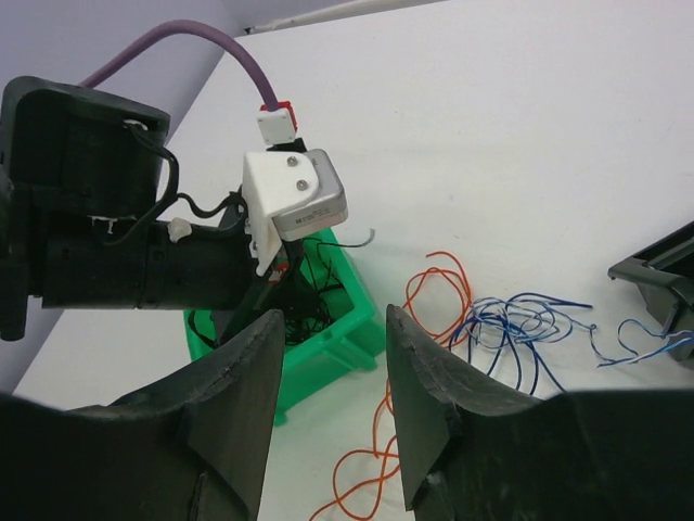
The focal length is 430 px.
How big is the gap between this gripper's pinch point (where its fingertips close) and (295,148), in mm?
129

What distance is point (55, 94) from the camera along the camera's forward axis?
0.606 ft

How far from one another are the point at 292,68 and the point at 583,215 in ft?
1.47

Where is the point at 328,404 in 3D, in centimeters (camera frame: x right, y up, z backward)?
(-1.7, -11.2, -34.2)

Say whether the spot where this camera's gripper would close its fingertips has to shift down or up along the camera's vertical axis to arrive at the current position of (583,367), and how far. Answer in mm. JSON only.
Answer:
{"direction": "down", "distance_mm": 48}

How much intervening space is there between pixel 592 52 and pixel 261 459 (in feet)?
1.46

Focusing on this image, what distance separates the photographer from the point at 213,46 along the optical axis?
72.1 cm

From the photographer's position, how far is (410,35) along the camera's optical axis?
517 mm

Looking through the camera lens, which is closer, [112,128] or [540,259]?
[112,128]

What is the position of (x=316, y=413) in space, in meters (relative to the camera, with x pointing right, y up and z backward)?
(-0.026, -0.120, -0.344)

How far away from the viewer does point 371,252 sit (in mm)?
393

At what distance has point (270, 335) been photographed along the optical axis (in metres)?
0.12

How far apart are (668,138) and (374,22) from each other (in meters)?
0.39

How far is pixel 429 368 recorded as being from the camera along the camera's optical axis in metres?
0.09

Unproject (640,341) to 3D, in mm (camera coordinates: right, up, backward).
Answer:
(184, -49, -268)

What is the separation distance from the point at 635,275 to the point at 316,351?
0.20 metres

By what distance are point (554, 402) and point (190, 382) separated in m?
0.07

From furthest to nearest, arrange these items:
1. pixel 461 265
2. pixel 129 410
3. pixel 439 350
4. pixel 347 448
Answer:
pixel 461 265 → pixel 347 448 → pixel 439 350 → pixel 129 410

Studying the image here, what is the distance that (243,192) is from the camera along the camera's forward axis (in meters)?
0.26

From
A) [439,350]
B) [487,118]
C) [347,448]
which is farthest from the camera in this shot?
[487,118]

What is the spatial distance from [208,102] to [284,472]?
0.56m

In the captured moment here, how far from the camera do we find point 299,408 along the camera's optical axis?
0.35 m

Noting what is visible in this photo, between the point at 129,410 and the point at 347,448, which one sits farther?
the point at 347,448

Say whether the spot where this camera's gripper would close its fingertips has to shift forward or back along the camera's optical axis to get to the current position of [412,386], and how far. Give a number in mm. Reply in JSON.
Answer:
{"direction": "back", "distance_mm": 65}

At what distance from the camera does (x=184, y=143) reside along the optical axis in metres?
0.64

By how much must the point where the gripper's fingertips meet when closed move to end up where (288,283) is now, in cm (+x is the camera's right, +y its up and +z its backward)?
(-3.7, 0.5, -15.4)

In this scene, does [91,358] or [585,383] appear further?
[91,358]
